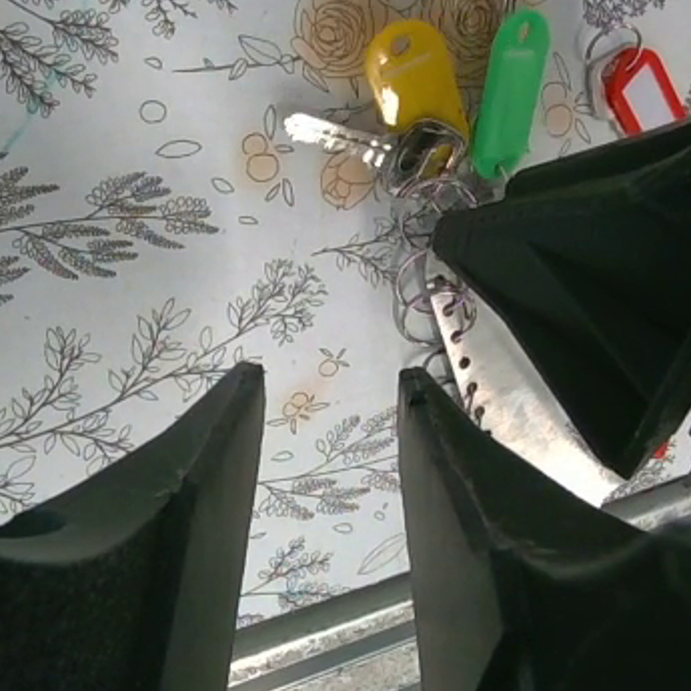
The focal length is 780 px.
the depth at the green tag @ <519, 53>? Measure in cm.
22.1 cm

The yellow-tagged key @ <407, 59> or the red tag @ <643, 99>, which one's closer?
the yellow-tagged key

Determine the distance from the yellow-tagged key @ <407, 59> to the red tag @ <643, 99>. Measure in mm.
92 mm

